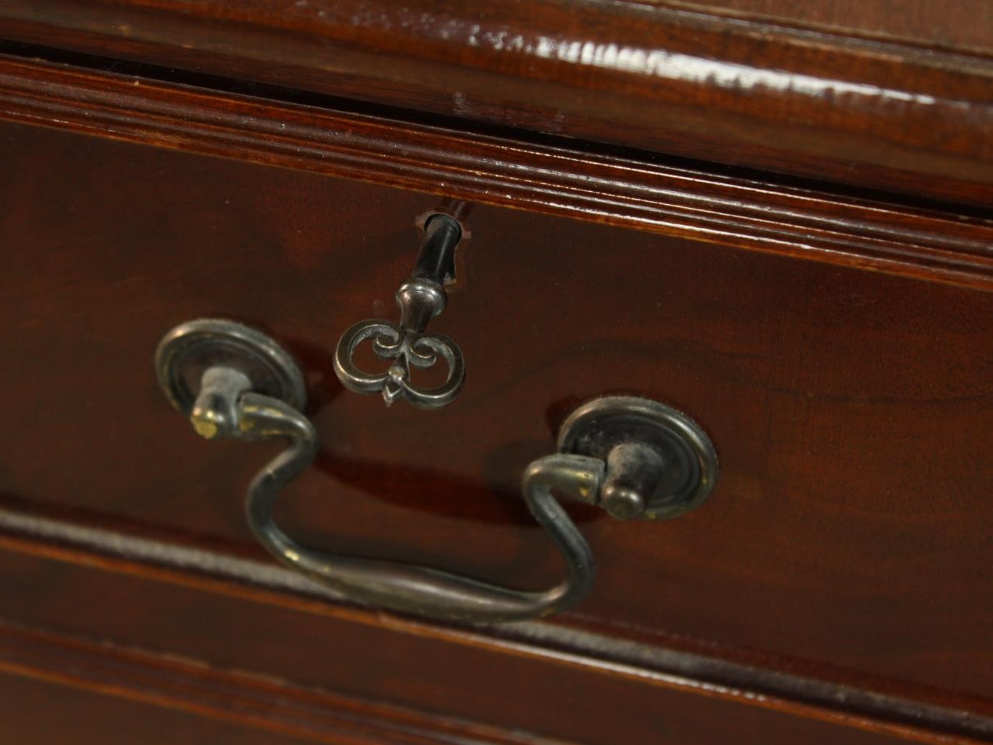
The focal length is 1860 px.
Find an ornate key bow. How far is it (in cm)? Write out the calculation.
Location: (411, 332)
Endpoints: (386, 402), (450, 217)
Apparent span = sqrt((450 - 386)**2 + (402 - 217)**2) = 196 px
True span ~ 3.6 cm
Distance from the camera = focal length * true span / apparent span = 1860 * 3.6 / 196 = 34.2 cm
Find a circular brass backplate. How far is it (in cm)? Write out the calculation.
Location: (654, 433)
Endpoints: (578, 408), (713, 484)
Apparent span = sqrt((713 - 578)**2 + (484 - 408)**2) = 155 px
True span ~ 3.1 cm
Distance from the camera = focal length * true span / apparent span = 1860 * 3.1 / 155 = 37.2 cm
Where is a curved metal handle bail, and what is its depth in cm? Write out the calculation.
Location: (584, 471)
Endpoints: (176, 406), (703, 498)
Apparent span = sqrt((703 - 176)**2 + (498 - 406)**2) = 535 px
True span ~ 11.1 cm
Distance from the camera = focal length * true span / apparent span = 1860 * 11.1 / 535 = 38.6 cm
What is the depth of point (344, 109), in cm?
34.2
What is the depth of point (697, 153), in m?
0.328
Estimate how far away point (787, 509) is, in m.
0.383
